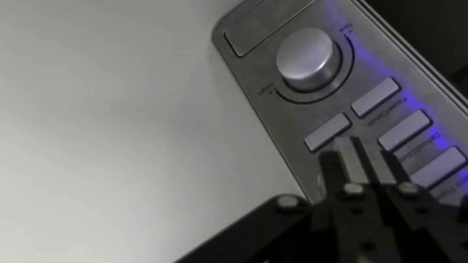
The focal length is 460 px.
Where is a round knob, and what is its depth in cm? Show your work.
Location: (307, 59)
Edge pixels: (280, 74), (337, 45)
Size in pixels = √((337 − 280)² + (74 − 45)²) = 64 px
Physical size ≈ 3.1 cm
Depth = focal length × physical size / size in pixels = 460 × 3.1 / 64 = 22.3 cm
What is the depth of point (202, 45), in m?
0.305
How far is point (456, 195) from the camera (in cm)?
17.6
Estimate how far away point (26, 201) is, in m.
0.338
